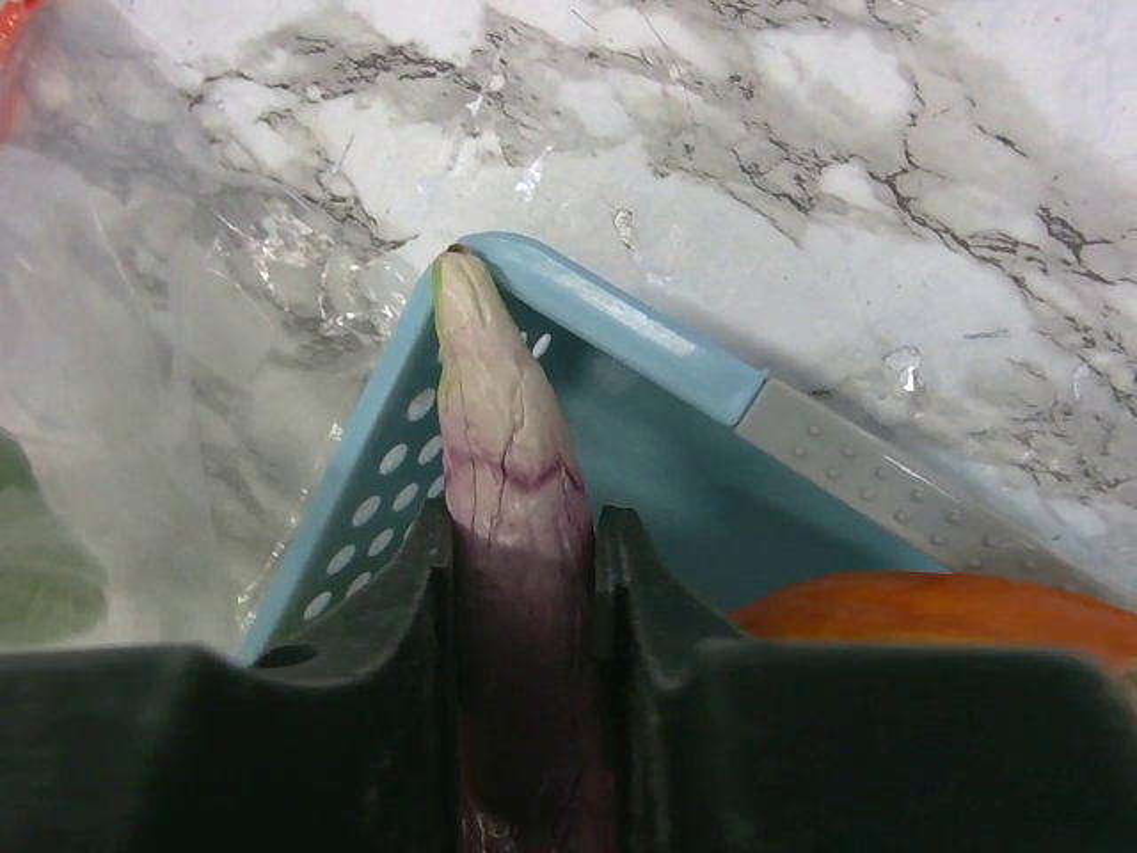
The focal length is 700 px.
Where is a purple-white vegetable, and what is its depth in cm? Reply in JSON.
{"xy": [535, 781], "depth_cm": 11.1}
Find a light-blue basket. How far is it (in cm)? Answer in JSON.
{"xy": [759, 493], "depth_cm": 19.9}
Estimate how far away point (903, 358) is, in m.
0.185
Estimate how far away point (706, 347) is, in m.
0.119
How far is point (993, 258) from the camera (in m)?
0.175
